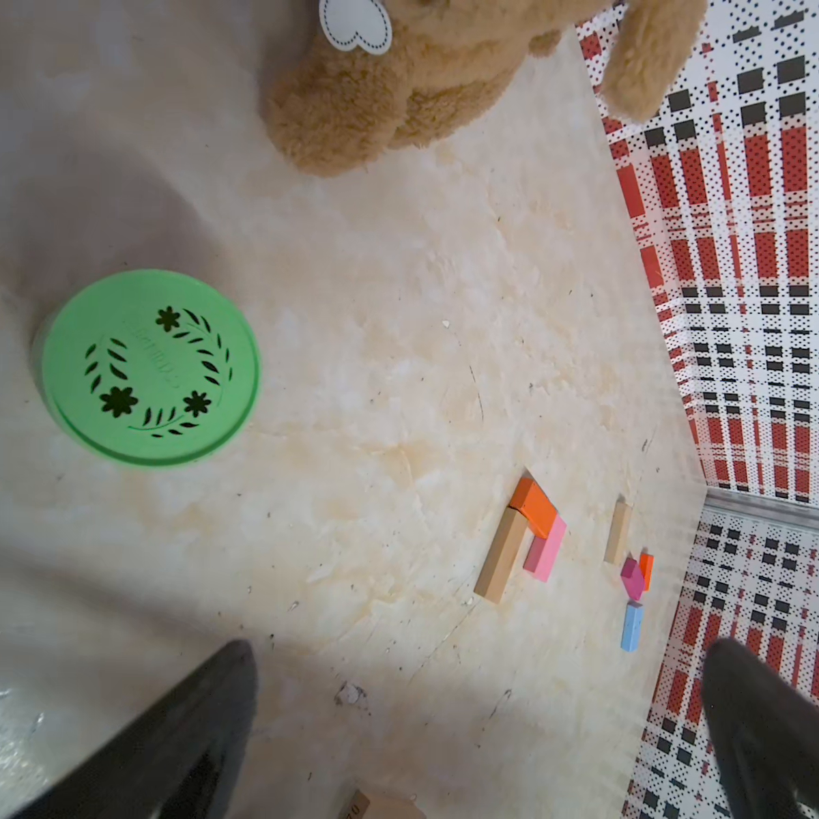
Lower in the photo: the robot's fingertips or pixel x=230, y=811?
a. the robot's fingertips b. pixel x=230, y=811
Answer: b
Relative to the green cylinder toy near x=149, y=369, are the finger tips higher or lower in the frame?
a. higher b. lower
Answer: b
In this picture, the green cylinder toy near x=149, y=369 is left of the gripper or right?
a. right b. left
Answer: b
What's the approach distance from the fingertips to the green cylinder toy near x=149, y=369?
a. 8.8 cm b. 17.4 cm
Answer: a
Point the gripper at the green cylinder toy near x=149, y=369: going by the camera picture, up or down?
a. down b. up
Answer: b
